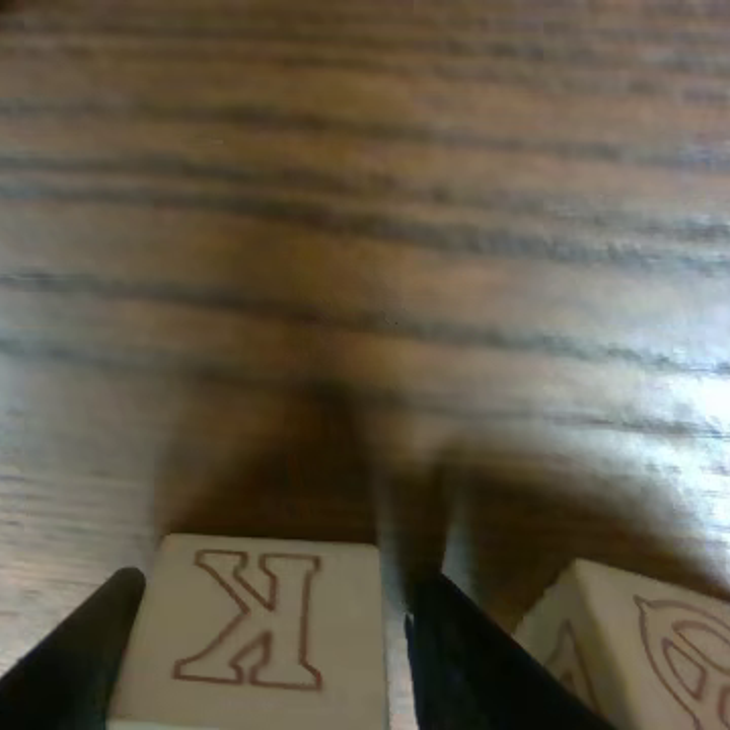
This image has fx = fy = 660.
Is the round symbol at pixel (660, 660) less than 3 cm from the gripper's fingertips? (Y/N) N
